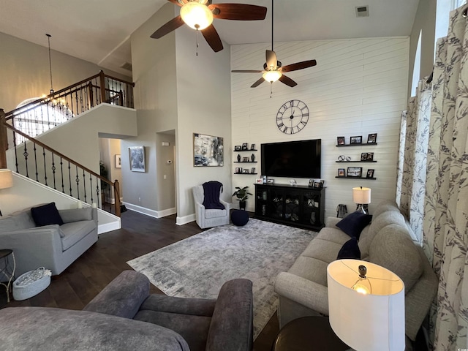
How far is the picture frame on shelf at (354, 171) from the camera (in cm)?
427.7
